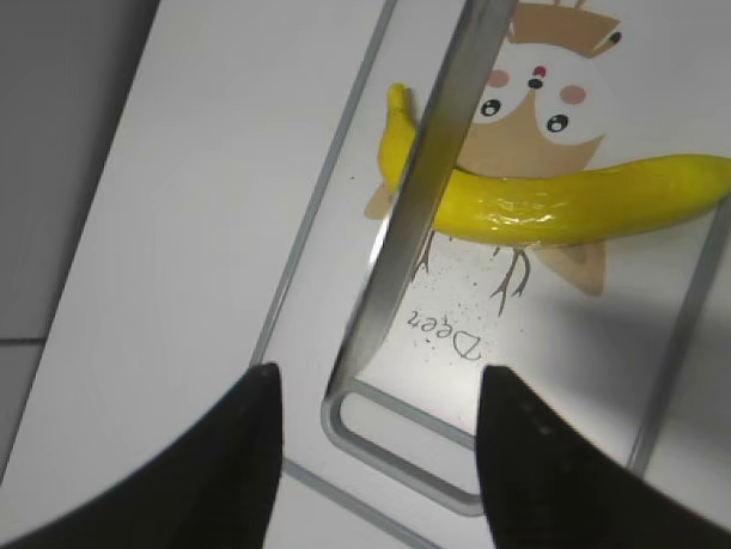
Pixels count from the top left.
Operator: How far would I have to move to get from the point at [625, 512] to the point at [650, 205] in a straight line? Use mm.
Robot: ~235 millimetres
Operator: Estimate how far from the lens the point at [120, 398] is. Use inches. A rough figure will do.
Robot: ~17 inches
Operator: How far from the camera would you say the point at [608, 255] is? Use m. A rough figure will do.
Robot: ~0.31 metres
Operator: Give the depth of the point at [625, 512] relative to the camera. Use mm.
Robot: ~71 millimetres
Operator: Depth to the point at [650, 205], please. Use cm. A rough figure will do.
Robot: ~27 centimetres
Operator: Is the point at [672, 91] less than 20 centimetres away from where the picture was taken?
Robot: no
